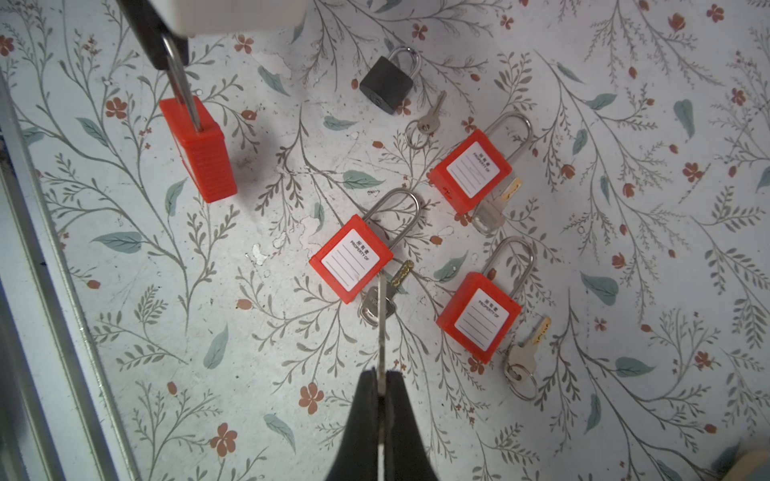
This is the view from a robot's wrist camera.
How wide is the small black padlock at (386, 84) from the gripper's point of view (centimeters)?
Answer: 3.2 cm
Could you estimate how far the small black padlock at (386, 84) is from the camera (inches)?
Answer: 8.0 in
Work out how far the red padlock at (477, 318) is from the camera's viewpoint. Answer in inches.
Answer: 7.2 in
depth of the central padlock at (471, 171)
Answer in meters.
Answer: 0.193 m
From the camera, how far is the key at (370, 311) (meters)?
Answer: 0.197 m
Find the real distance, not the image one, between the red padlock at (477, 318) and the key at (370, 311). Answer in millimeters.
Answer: 75 mm
